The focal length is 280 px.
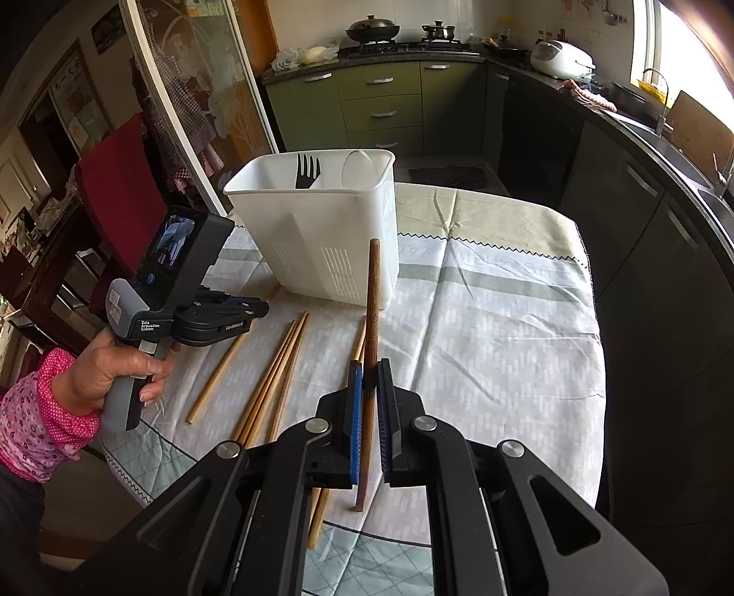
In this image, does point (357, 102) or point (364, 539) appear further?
point (357, 102)

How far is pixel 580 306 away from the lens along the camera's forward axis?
269 mm

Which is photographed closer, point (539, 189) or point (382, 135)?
point (539, 189)

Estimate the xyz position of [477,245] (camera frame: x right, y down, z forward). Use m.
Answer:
(0.147, -0.074, 0.342)

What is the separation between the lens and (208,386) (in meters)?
0.281

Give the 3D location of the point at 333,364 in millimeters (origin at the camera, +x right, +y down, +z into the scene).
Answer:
(-32, 63, 283)

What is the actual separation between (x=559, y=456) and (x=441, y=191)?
15.69 inches

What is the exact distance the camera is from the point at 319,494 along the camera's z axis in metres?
0.208

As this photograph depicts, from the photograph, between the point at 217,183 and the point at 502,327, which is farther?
the point at 217,183

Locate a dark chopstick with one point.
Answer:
(372, 294)

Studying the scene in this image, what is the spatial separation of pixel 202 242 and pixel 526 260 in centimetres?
35.7

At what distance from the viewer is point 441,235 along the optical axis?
36.1 cm

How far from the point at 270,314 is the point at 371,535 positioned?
26.5 centimetres

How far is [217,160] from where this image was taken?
3.193ft

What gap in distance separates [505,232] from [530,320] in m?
0.140

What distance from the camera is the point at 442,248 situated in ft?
1.136

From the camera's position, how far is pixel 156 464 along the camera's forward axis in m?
0.230

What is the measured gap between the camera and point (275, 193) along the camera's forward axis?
0.195m
